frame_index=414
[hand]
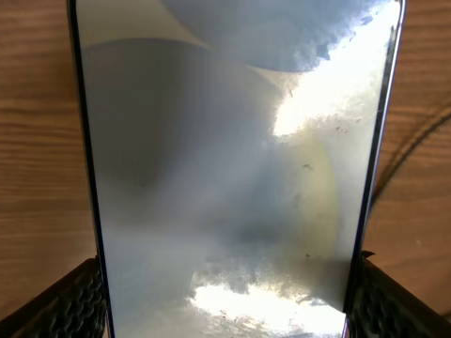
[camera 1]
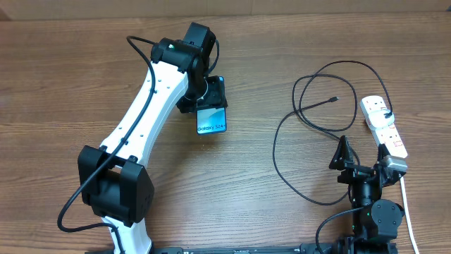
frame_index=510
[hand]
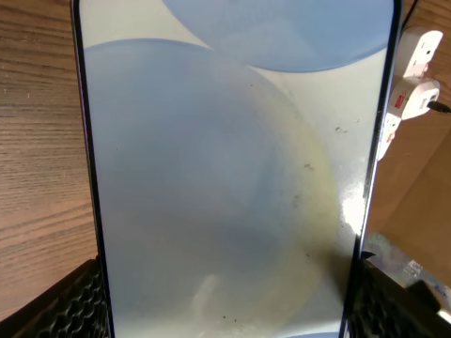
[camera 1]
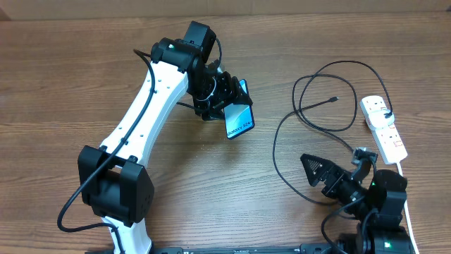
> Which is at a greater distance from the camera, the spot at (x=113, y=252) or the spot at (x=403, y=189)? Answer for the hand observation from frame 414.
I'd go with the spot at (x=403, y=189).
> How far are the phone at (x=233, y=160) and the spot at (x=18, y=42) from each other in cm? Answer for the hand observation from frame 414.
Straight line: 18.2 cm.
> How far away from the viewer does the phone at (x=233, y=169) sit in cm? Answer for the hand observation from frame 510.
It's about 7.8 cm away.
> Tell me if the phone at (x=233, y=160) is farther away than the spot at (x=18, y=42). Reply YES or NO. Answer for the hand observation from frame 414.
NO.
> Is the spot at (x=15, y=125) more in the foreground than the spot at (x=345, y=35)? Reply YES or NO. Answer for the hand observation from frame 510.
NO.
